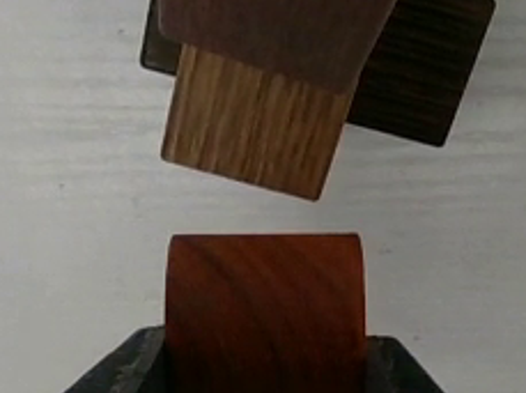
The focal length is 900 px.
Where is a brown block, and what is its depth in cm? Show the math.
Pixel: (263, 311)
Edges: (166, 335), (363, 332)
Size in the image = sqrt((363 - 166)^2 + (335 - 332)^2) = 197 px
Actual size ≈ 3.0 cm
Depth = focal length * actual size / size in the image = 900 * 3.0 / 197 = 13.7 cm
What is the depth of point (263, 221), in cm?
21.6
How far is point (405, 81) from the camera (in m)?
0.165
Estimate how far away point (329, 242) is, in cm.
14.0
